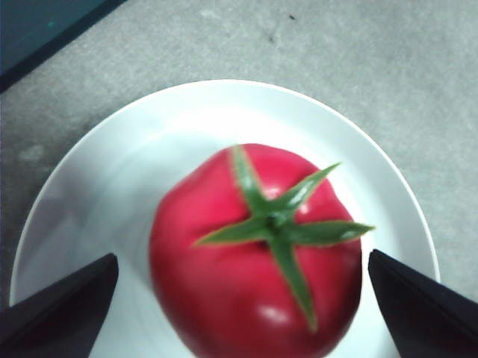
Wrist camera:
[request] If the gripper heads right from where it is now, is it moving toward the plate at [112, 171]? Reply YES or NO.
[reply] NO
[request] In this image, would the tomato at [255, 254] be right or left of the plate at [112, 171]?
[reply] right
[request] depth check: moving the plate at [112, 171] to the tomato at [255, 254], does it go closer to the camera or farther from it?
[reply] closer
